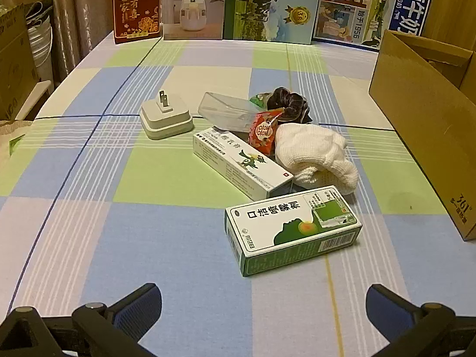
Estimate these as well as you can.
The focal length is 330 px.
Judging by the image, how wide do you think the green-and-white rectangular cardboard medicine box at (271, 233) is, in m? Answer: 0.062 metres
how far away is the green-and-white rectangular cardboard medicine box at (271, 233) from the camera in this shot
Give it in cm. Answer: 27.7 centimetres
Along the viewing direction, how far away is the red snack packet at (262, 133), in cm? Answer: 37.1 centimetres
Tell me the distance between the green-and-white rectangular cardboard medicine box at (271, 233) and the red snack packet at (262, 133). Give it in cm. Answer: 14.3 centimetres
